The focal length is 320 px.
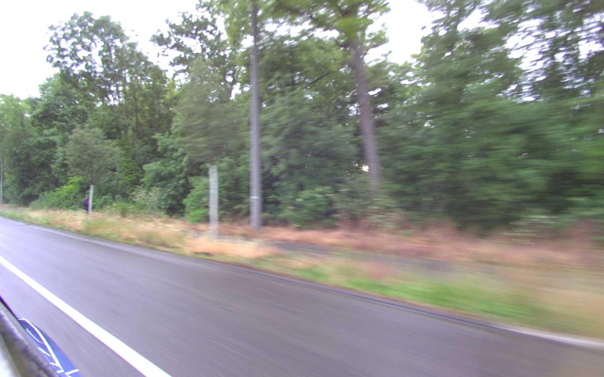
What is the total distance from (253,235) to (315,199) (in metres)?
2.98

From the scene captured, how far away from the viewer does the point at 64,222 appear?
53.1 feet

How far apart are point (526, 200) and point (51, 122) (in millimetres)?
42829

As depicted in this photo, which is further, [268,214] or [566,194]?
[268,214]

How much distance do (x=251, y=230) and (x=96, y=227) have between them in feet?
22.2

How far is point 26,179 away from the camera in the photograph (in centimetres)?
4599

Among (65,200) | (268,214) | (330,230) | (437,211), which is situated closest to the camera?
(437,211)

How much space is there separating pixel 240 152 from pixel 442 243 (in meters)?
6.50

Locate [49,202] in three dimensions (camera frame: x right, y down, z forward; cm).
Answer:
(-3214, 172, 3969)

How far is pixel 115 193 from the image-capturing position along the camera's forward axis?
30718 millimetres

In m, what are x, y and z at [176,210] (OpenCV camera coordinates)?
(-8.96, 1.52, 22.32)

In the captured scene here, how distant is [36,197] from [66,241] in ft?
149

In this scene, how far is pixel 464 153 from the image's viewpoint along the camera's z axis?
12.0m

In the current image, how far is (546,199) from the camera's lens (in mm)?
9366

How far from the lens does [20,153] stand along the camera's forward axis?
4471cm

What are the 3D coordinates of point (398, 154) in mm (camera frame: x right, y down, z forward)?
(4157, -1443, 13728)

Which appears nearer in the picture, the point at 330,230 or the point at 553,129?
the point at 553,129

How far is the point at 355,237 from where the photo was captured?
11.4 metres

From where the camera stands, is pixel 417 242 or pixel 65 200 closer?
pixel 417 242

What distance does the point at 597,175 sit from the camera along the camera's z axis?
846cm

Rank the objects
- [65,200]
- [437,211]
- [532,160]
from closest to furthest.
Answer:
[532,160], [437,211], [65,200]

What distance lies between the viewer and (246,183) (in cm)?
1955

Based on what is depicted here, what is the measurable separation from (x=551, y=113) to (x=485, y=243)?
13.5 ft
